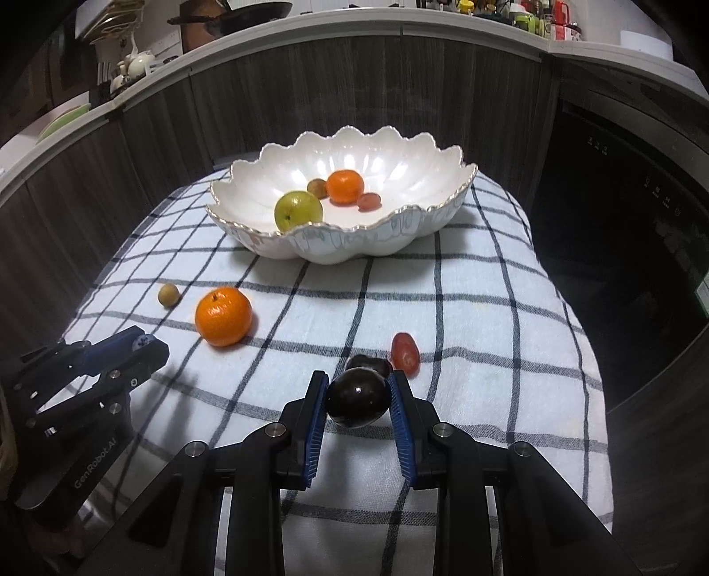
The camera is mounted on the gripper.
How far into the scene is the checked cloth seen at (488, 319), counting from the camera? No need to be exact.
The camera is 19 cm from the checked cloth seen at (488, 319).

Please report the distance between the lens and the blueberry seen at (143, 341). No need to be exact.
13 cm, roughly.

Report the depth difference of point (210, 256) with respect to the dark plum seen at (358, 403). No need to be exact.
It's 17 cm deeper.

